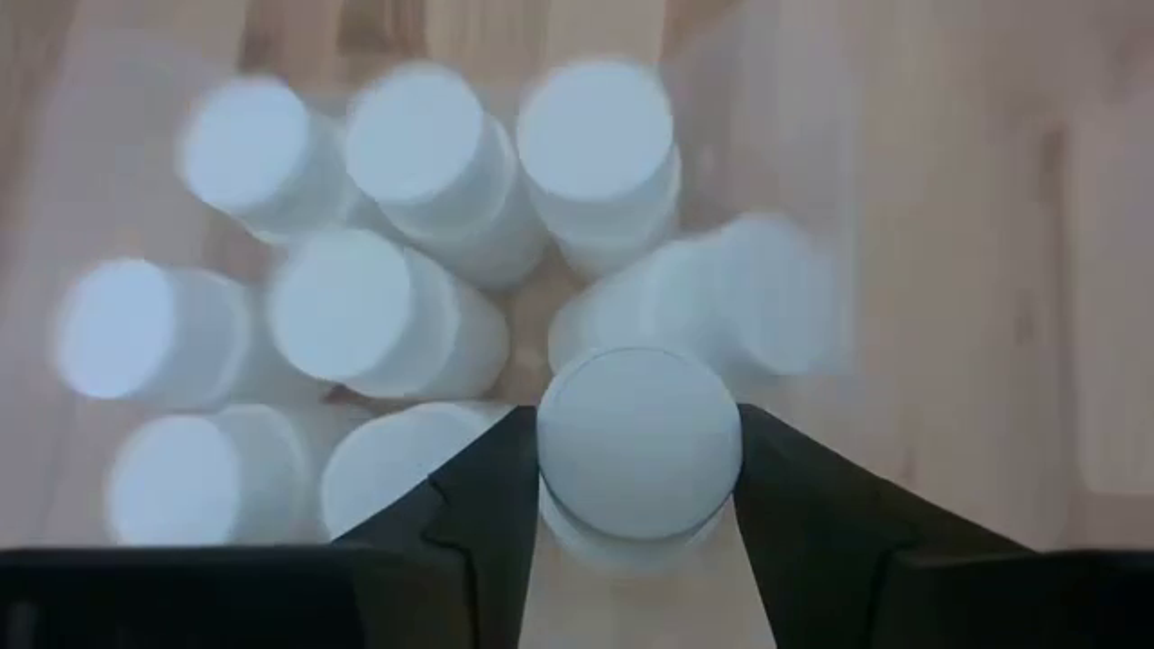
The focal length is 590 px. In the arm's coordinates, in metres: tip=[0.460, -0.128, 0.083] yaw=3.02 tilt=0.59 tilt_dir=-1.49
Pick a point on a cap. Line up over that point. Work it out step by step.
Cap: pixel (552, 473)
Where the gripper would land: (634, 428)
Offset right in the picture ~ -0.013 m
Offset up in the picture ~ -0.008 m
Picture right, in the arm's axes = (cos(yaw), sin(yaw)) = (cos(3.02), sin(3.02)) = (-0.993, 0.121)
Picture up, in the arm's axes = (-sin(yaw), cos(yaw)) = (-0.121, -0.993)
Move = offset right * picture right + offset up * picture up = -0.013 * (-0.993, 0.121) + (-0.008) * (-0.121, -0.993) = (0.014, 0.006) m
New position = tip + move = (0.460, -0.128) + (0.014, 0.006) = (0.474, -0.122) m
Distance to move = sqrt(0.014**2 + 0.006**2) = 0.015 m
Lined up already (within 0.02 m)? 0.015 < 0.02, so yes
